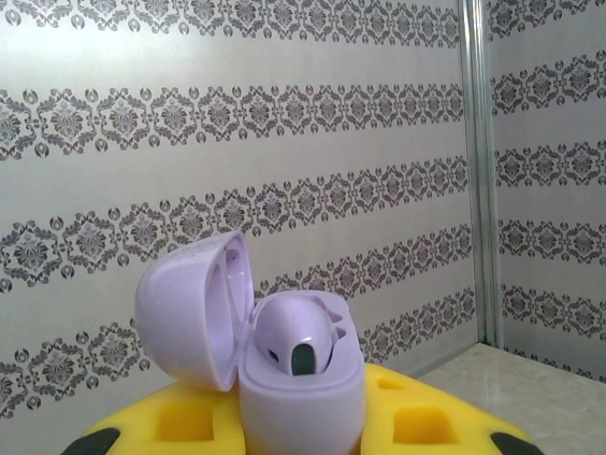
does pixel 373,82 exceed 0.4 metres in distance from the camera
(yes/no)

Yes.

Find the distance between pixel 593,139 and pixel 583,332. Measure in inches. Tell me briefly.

As the crow flies, pixel 593,139 to pixel 583,332 is 13.1 inches.

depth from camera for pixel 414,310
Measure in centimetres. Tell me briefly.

From the lens, pixel 414,310 is about 77.8 centimetres away.

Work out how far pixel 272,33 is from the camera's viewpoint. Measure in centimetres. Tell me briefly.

In camera coordinates, pixel 272,33 has a depth of 59.1 centimetres.

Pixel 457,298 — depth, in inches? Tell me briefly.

The camera sees pixel 457,298 at a depth of 33.2 inches.

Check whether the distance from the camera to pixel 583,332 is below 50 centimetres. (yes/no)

No.

